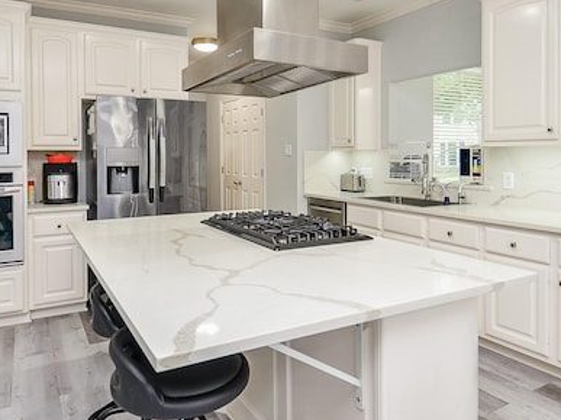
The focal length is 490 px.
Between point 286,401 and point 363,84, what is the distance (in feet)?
11.6

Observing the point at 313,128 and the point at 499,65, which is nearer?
the point at 499,65

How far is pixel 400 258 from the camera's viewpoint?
5.93 ft

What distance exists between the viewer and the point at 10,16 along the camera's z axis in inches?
143

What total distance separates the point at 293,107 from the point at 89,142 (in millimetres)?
1959

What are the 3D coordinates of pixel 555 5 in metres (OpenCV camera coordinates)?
(1.61, -1.20, 2.79)

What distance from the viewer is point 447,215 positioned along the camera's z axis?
3.25 metres

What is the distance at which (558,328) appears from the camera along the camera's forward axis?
269 cm

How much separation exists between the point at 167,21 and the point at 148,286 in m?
3.96

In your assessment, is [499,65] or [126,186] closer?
[499,65]

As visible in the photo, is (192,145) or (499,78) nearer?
(499,78)

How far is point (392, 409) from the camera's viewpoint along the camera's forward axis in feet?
4.68

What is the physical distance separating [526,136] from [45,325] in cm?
367

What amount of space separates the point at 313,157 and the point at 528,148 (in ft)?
6.95

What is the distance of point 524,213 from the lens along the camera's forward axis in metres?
3.18

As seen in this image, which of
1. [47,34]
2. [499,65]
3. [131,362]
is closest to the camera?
[131,362]

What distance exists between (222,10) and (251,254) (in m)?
1.25

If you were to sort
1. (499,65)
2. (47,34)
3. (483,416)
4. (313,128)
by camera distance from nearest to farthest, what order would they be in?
(483,416) < (499,65) < (47,34) < (313,128)

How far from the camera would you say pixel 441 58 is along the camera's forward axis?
4.07m

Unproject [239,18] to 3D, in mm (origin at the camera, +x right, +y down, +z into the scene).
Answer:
(-184, -874, 2210)

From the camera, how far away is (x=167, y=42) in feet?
14.6

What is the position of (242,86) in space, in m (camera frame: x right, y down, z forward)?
(-0.21, -0.69, 2.72)

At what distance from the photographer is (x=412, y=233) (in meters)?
3.58
